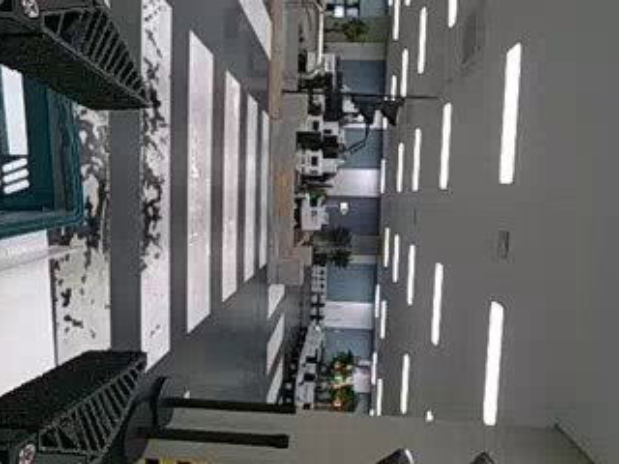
In this photo, does the crate at (64, 163) lie less than 57 cm from the point the shot was taken from? Return a boolean.
True
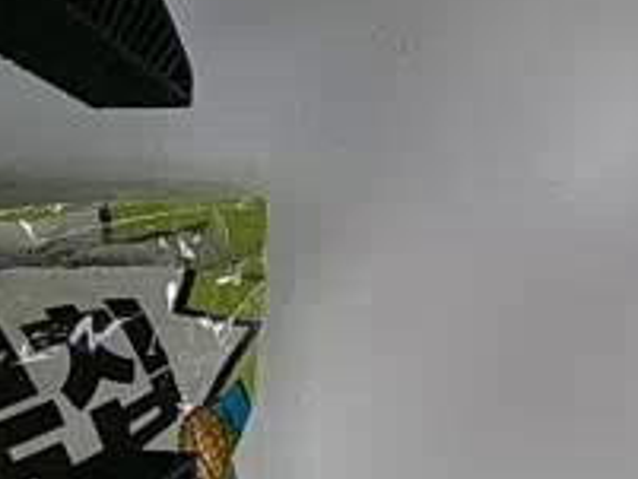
In this photo, does pixel (338, 283) lie less than 68 cm from the point the shot was taken from? Return a boolean.
True
